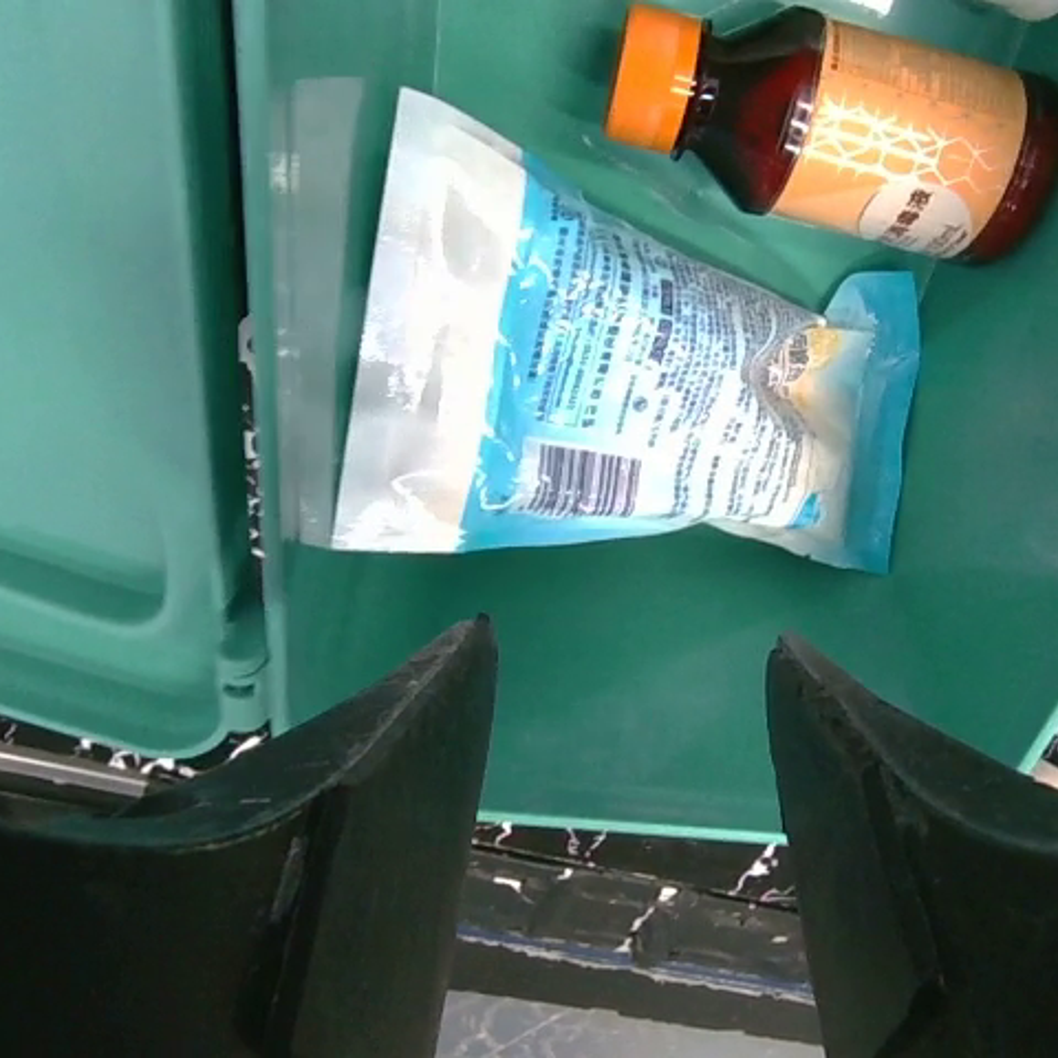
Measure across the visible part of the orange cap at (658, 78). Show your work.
Physical size ≈ 1.6 cm
Endpoints: (618, 70), (693, 86)
Size in pixels = sqrt((693 - 618)^2 + (86 - 70)^2) = 77 px
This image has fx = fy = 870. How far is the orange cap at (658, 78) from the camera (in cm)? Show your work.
Distance = focal length * physical size / size in pixels = 870 * 1.6 / 77 = 18.1 cm
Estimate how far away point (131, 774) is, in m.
0.358
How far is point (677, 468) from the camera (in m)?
0.210
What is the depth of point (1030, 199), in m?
0.192
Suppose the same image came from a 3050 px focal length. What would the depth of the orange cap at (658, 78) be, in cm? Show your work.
Distance = focal length * physical size / size in pixels = 3050 * 1.6 / 77 = 63.4 cm
